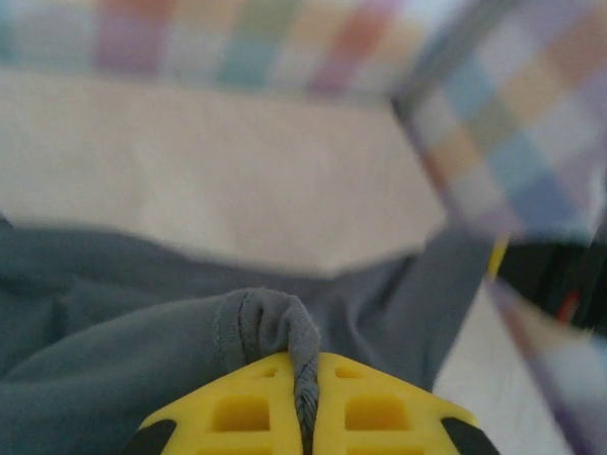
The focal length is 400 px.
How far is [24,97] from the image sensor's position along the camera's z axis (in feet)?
1.509

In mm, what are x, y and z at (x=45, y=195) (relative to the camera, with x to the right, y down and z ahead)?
(-274, -34, 418)

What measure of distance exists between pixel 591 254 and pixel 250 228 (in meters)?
0.368

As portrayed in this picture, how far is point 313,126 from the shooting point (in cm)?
68.0

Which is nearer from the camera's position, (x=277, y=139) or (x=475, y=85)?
(x=277, y=139)

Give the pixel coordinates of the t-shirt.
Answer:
(281, 330)

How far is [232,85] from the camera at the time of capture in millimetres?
655

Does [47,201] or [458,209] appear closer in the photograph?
[47,201]

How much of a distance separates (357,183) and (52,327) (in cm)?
47.1

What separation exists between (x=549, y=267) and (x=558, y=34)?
0.525 meters

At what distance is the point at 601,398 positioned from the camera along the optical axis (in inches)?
24.30

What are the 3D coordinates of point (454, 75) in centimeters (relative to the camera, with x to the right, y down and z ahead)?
(29.9, -30.1, 78.0)

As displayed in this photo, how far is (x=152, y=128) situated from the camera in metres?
0.523

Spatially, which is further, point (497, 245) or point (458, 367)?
point (458, 367)

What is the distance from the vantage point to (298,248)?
1.773ft

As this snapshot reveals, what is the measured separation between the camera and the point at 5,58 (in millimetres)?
486

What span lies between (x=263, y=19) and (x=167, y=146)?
0.757 feet

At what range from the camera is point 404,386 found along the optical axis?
7.3 cm
